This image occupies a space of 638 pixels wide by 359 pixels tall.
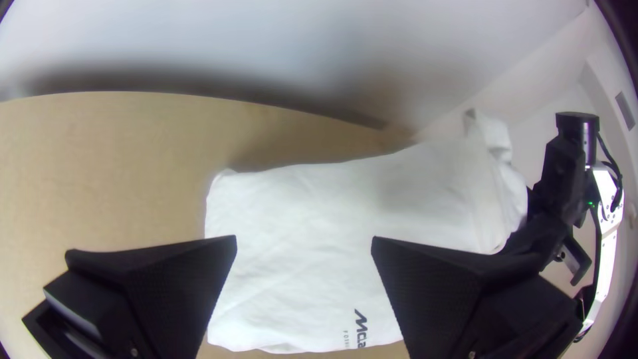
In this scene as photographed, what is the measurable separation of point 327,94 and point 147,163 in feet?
1.729

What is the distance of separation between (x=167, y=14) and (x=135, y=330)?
46.7 centimetres

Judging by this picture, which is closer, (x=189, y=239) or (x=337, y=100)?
(x=189, y=239)

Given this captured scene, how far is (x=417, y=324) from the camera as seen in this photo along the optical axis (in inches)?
2.38

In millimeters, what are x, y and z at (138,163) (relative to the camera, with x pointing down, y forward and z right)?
(-25, 223, -196)

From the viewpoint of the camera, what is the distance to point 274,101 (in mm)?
610

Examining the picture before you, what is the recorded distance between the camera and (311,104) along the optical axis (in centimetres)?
65.9

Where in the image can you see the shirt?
(312,213)

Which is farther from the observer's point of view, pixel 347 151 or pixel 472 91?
pixel 472 91

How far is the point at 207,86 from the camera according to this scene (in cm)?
48.7

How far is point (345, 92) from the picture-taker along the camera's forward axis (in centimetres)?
63.2

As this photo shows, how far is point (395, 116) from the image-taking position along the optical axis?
82.3cm

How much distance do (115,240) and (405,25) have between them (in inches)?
25.87

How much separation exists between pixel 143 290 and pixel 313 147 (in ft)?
1.182

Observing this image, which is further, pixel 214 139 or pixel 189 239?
pixel 214 139

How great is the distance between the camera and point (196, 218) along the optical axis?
0.241m

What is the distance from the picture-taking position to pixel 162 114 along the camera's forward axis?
26.2 centimetres

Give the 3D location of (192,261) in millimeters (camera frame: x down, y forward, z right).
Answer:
(27, 70, -38)
